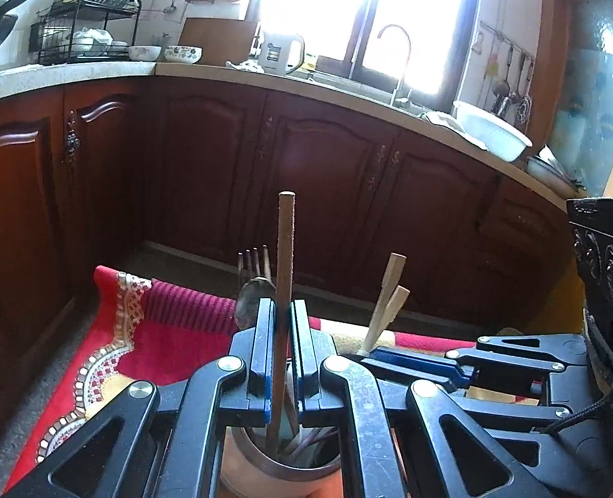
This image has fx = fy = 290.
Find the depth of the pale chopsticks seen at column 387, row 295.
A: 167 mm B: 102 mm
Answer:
A
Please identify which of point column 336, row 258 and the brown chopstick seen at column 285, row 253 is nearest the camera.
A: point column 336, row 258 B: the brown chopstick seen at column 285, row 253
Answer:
B
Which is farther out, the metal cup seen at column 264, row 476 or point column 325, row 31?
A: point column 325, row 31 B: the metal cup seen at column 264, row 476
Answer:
A
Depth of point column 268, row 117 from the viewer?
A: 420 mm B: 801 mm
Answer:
B
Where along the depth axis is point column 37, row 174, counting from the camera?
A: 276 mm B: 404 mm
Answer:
B
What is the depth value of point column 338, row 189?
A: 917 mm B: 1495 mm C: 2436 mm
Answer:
A
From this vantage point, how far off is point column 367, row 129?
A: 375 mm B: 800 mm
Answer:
B
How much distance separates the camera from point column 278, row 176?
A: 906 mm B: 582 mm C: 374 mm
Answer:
A
